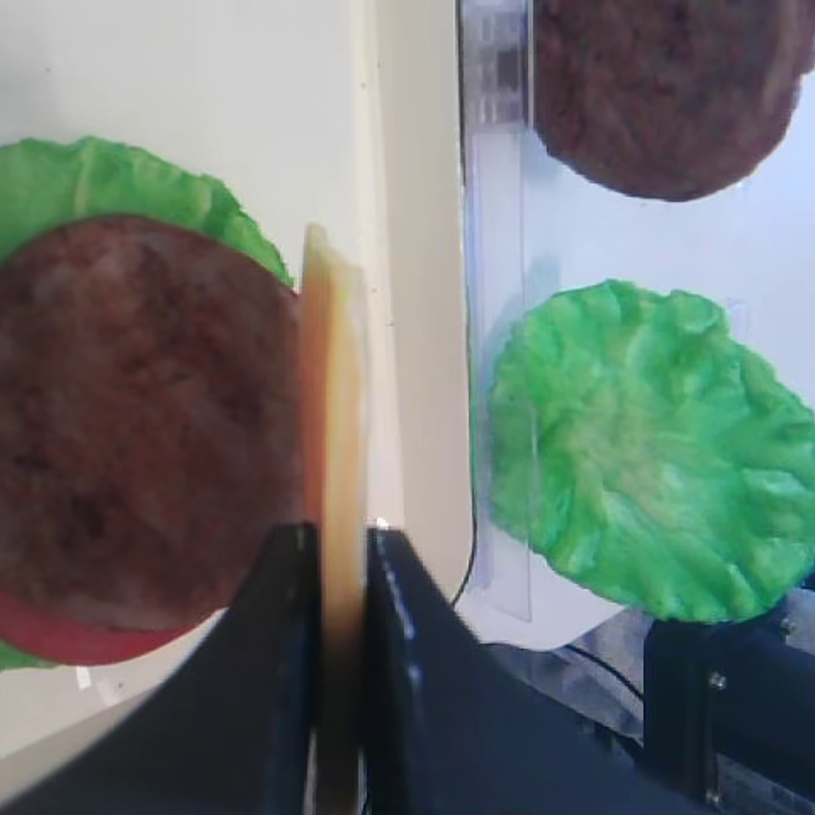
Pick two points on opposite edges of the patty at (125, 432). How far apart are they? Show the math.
Real span ≈ 8.5 cm
Endpoints: (54, 612), (205, 236)
Span in the image = √((205 − 54)² + (612 − 236)²) = 405 px
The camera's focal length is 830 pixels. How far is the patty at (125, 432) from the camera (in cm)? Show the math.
Distance from the camera = focal length × real span / span in the image = 830 × 8.5 / 405 = 17.4 cm
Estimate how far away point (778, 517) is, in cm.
25.3
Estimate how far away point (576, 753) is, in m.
0.066
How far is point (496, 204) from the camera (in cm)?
26.5
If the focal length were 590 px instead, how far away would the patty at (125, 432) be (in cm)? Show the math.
Distance from the camera = focal length × real span / span in the image = 590 × 8.5 / 405 = 12.4 cm
